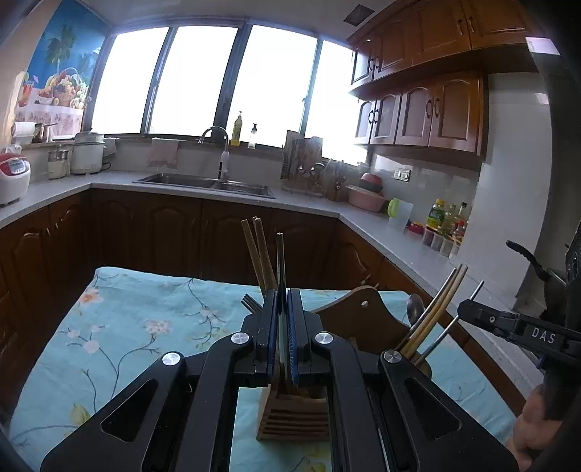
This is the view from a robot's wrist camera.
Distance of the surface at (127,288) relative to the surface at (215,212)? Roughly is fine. Approx. 0.76 m
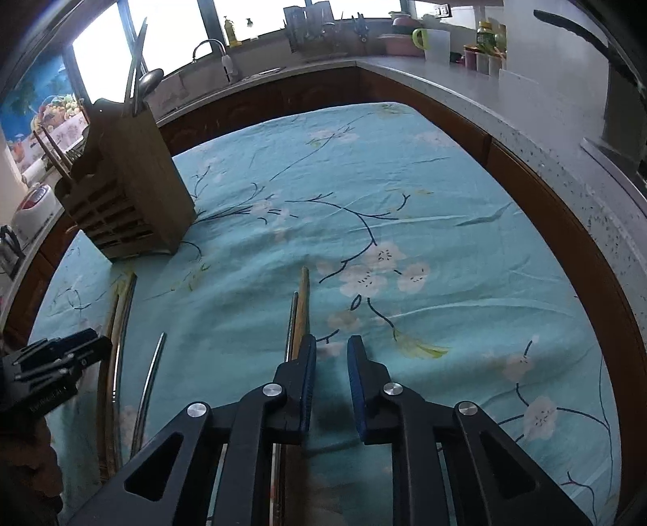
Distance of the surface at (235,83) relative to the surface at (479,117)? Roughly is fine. Approx. 1.47 m
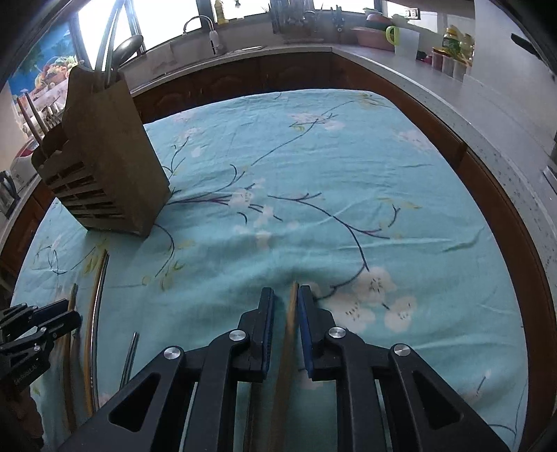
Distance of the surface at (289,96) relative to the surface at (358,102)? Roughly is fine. Approx. 0.12 m
